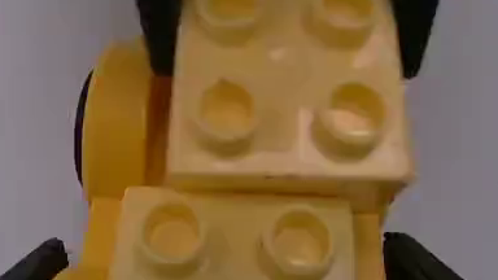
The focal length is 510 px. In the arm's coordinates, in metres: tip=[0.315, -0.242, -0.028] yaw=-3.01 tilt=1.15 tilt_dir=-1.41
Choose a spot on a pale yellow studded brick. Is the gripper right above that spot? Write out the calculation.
Pale yellow studded brick: at (234, 265)
Spot straight below the gripper: (226, 265)
Gap right in the image ≈ 0.003 m
Gap up in the image ≈ -0.010 m
Image right, in the arm's axes = (cos(yaw), sin(yaw)) = (cos(-3.01), sin(-3.01)) = (-0.991, -0.131)
Image up, in the arm's axes = (-sin(yaw), cos(yaw)) = (0.131, -0.991)
Move = gap right * image right + gap up * image up = 0.003 * (-0.991, -0.131) + (-0.010) * (0.131, -0.991) = (-0.004, 0.010) m
Goal = tip + move = (0.315, -0.242) + (-0.004, 0.010) = (0.311, -0.232) m
Distance to move = sqrt((-0.004)^2 + 0.010^2) = 0.011 m
Lined up (within 0.02 m)? 0.011 < 0.02, so yes
